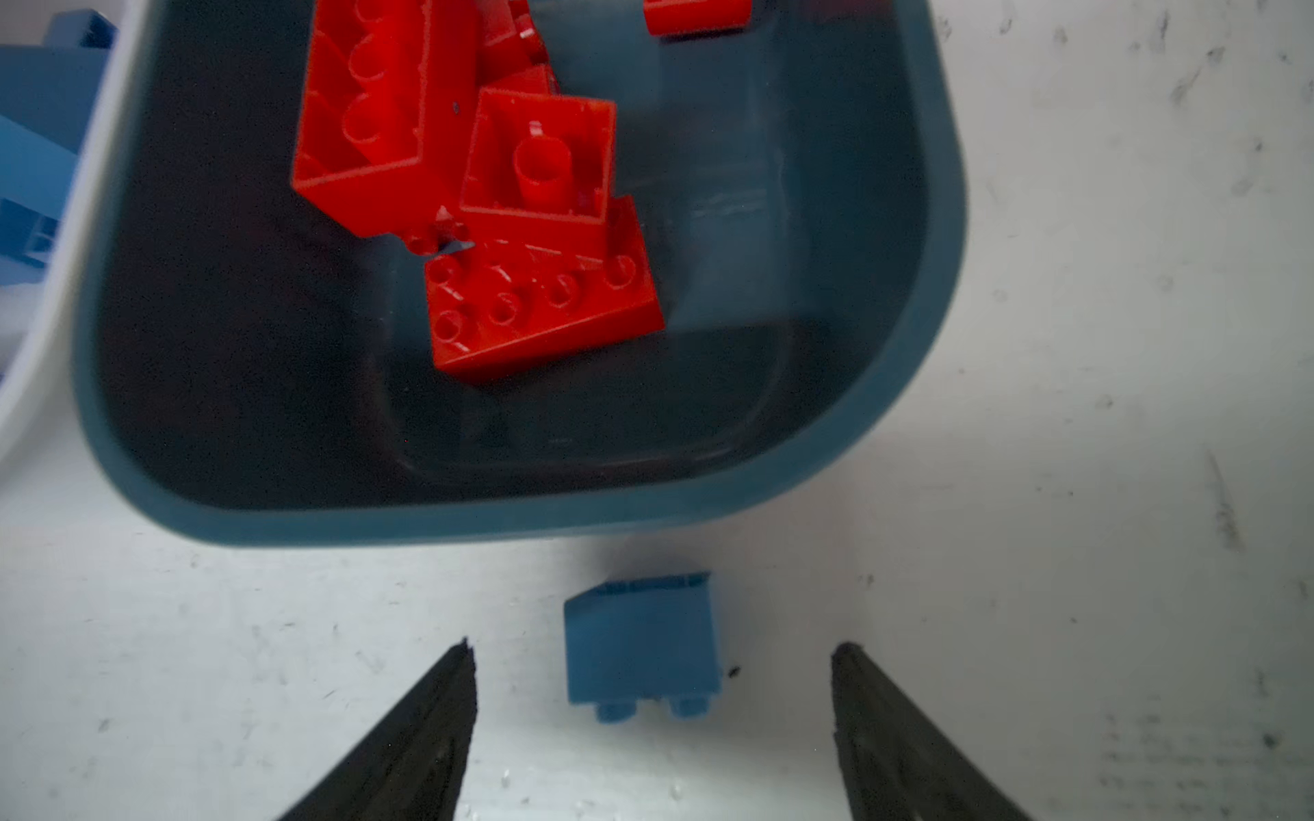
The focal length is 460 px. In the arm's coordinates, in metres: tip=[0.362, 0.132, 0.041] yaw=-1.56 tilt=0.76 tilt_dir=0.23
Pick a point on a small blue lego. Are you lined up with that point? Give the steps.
Small blue lego: pixel (640, 640)
Spot straight below the gripper: (650, 666)
Gap right in the picture ≈ -0.002 m
Gap up in the picture ≈ 0.005 m
Picture right, in the arm's axes = (cos(yaw), sin(yaw)) = (cos(-1.56), sin(-1.56)) = (0.011, -1.000)
Picture up, in the arm's axes = (-sin(yaw), cos(yaw)) = (1.000, 0.011)
Move = gap right × picture right + gap up × picture up = -0.002 × (0.011, -1.000) + 0.005 × (1.000, 0.011) = (0.005, 0.002) m
New position = tip + move = (0.362, 0.132) + (0.005, 0.002) = (0.367, 0.134) m
Distance to move = √(0.005² + 0.002²) = 0.005 m
Lined up (within 0.02 m)? 0.005 < 0.02, so yes
